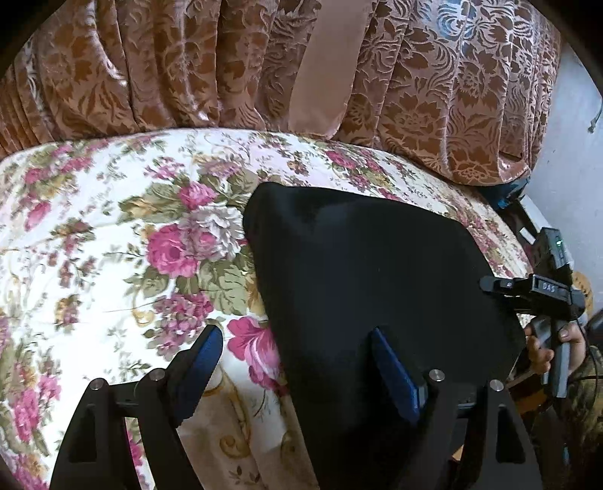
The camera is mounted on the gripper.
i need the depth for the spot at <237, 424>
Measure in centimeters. Depth: 11.6 cm.
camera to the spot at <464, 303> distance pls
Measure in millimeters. Roughly 171 mm.
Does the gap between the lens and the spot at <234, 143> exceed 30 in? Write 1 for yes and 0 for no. 0
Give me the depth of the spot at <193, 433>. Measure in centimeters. 10.3 cm or so.
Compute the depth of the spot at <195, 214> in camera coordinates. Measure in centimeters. Looks like 21.9 cm.
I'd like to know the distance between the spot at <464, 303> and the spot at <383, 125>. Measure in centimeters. Approximately 55.3 cm.
